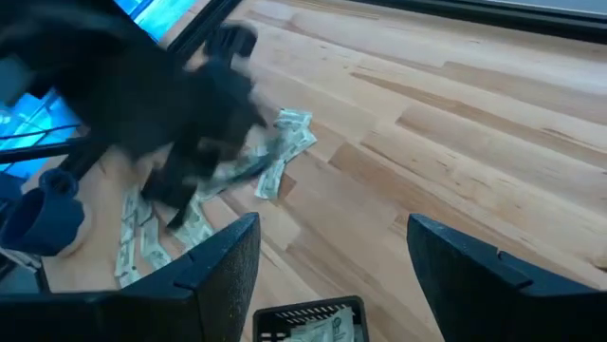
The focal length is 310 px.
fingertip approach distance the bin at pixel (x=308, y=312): 136 millimetres
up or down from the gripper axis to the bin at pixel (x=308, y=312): down
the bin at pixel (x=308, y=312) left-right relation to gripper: left
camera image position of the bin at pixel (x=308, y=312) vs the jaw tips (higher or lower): lower
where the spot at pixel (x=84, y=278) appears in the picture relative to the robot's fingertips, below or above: below
